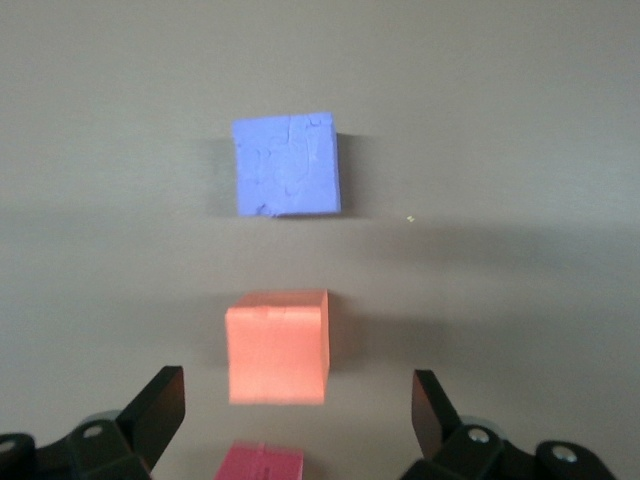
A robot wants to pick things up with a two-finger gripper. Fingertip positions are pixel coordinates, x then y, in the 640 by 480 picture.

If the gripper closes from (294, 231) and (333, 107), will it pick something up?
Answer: Yes

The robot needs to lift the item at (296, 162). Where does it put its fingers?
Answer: [[234, 173], [355, 165]]

